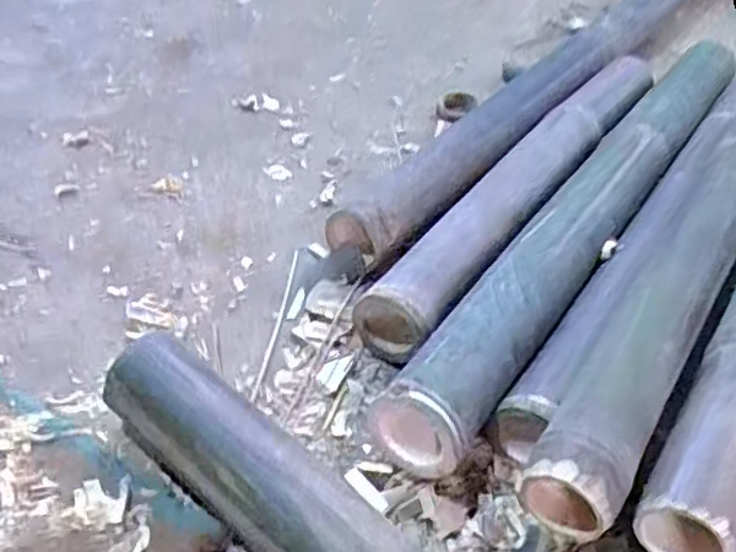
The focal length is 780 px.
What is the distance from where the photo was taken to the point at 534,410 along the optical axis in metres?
0.606

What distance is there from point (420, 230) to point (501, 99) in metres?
0.239

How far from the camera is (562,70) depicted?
1011mm

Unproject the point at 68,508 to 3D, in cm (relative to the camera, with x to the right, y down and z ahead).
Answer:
(-22.4, 17.4, 58.3)

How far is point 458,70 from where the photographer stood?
109.0cm

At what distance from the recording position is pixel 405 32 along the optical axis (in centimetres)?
111.5

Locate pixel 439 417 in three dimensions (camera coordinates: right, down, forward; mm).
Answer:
(53, 104, 574)

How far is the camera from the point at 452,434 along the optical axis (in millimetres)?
583

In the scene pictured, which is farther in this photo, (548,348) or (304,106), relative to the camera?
(304,106)

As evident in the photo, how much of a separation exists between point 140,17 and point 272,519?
84.1 centimetres

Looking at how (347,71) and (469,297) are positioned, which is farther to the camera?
(347,71)

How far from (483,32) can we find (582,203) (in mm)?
521

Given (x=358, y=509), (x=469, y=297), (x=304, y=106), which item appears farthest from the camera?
(x=304, y=106)

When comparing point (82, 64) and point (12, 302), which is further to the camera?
point (82, 64)

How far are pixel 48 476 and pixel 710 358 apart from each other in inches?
20.81

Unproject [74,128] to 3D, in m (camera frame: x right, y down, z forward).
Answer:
(-0.341, -0.172, 0.905)

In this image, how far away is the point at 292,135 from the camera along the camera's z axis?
942mm

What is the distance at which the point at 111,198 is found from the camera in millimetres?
837

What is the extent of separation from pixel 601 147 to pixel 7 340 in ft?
2.148

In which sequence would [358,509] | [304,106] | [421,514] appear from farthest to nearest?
[304,106]
[421,514]
[358,509]

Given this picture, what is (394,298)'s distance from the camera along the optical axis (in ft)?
2.205

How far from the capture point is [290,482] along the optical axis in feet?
1.760

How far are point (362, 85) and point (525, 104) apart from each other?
0.225 m
